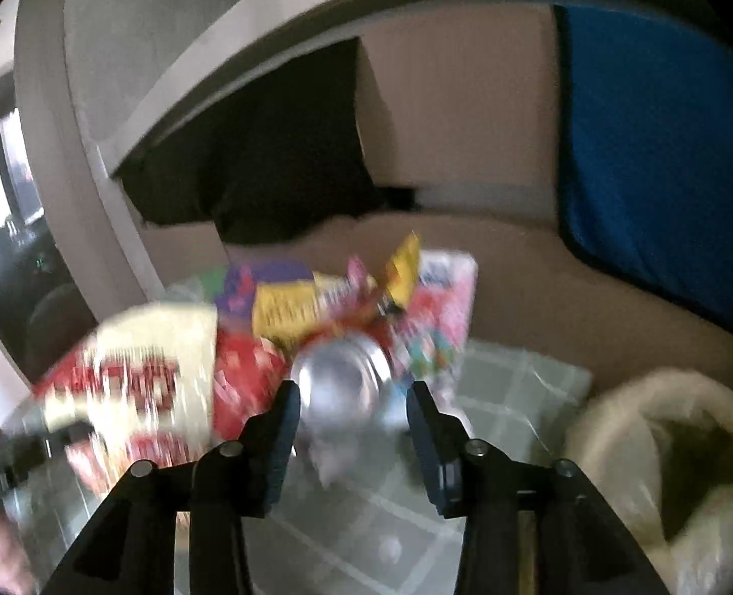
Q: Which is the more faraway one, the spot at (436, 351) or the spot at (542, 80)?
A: The spot at (436, 351) is further away.
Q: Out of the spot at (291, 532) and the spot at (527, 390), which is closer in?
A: Pretty sure it's the spot at (291, 532).
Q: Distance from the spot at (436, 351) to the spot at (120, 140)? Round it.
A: 70 centimetres
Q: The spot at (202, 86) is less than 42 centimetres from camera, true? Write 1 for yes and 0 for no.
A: 1
